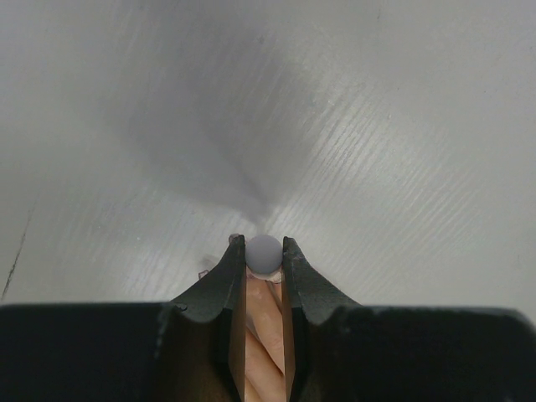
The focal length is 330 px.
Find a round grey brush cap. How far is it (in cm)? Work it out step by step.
Location: (263, 249)
Edge pixels: (263, 234), (263, 275)
Apparent span = 275 − 234 = 41 px
Physical span ≈ 1.6 cm
Distance from the camera = focal length × physical span / apparent span = 330 × 1.6 / 41 = 12.9 cm
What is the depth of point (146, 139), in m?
0.146
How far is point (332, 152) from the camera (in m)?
0.155
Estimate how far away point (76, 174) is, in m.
0.150
